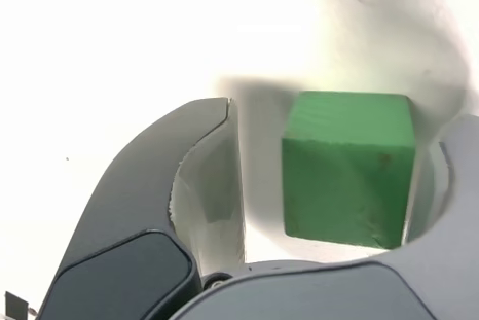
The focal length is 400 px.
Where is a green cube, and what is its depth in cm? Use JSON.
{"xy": [346, 140], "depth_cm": 11.6}
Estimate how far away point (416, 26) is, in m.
0.135
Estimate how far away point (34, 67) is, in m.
0.191
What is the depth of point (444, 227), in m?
0.065
